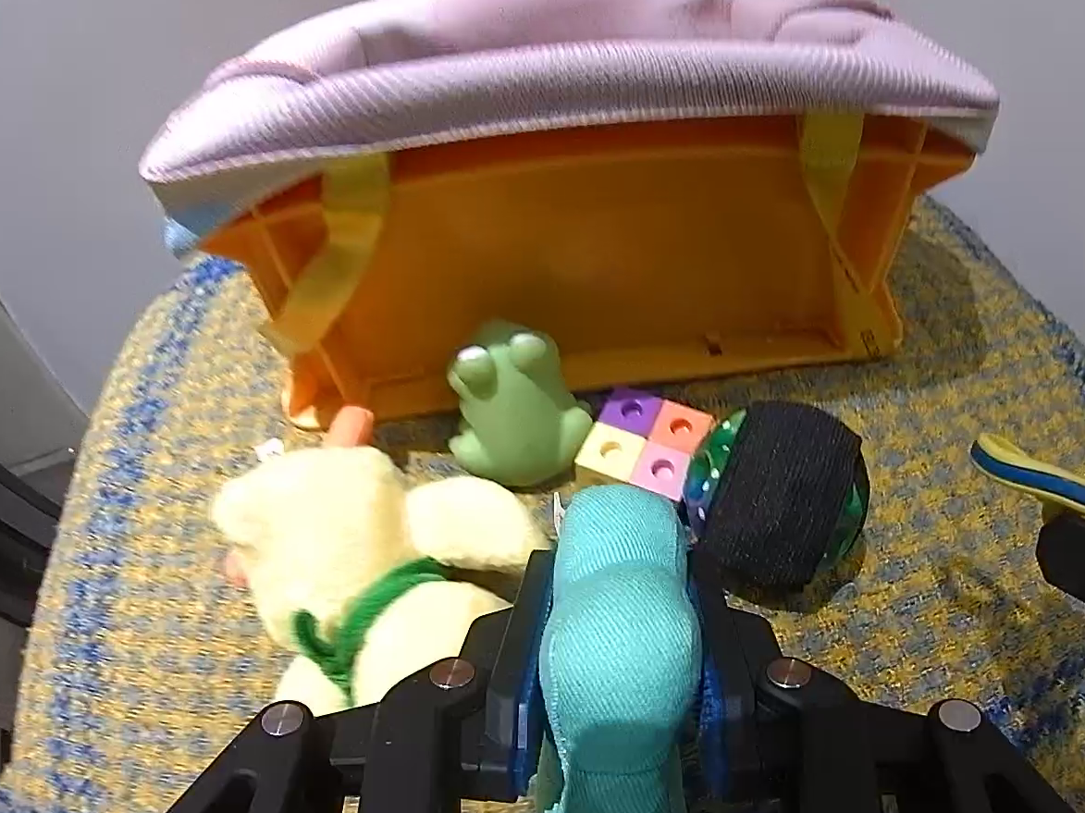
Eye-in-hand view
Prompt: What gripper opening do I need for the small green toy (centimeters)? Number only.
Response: 4.2

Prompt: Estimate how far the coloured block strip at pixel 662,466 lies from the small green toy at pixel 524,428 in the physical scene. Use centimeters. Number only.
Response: 5.1

